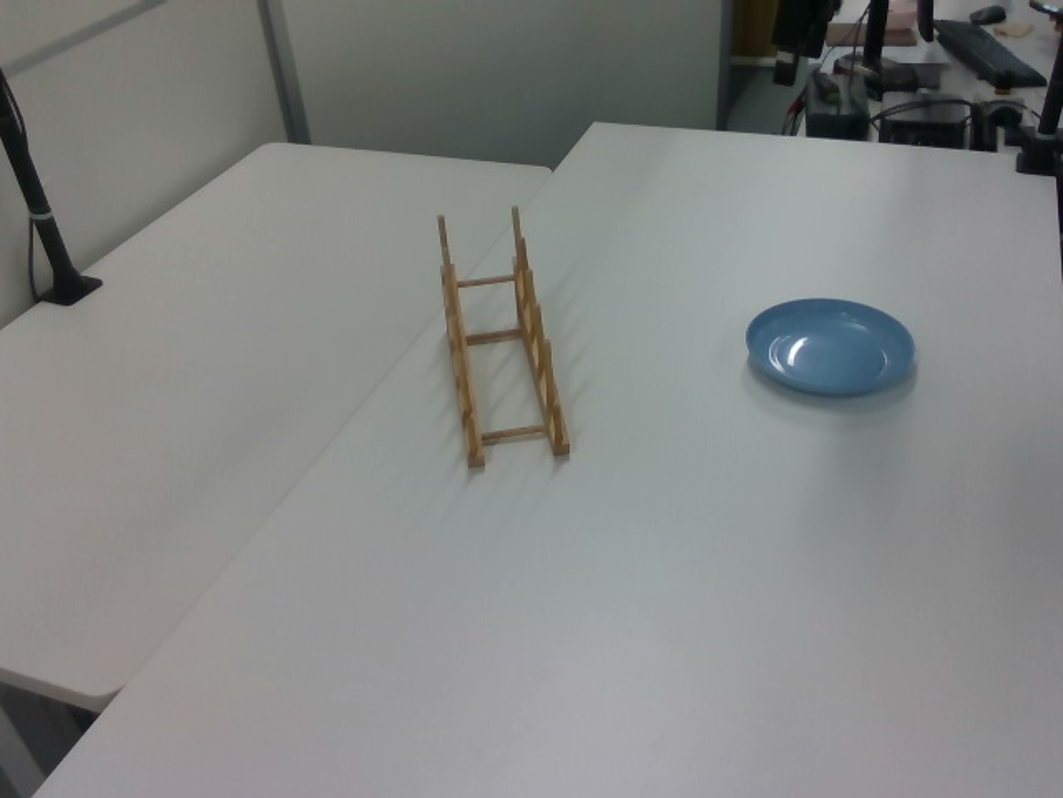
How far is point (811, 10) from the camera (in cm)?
101.1
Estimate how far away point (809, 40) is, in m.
1.10
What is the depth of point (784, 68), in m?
1.03
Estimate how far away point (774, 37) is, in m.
1.00
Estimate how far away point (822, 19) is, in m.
1.08
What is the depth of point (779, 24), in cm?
98.8
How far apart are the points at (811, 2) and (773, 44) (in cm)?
5.5
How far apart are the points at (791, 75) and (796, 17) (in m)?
0.07
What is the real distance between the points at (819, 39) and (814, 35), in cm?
0.6
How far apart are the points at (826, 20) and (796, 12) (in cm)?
12.1
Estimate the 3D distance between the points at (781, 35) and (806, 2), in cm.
4.6
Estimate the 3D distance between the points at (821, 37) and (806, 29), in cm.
9.4
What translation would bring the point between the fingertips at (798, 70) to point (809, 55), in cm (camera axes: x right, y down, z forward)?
2.0, -2.6, 2.9
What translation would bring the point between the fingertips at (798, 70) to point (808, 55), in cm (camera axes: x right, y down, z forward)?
1.9, -2.6, 3.0
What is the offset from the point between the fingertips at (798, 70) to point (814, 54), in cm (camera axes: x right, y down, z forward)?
2.5, -2.6, 2.5
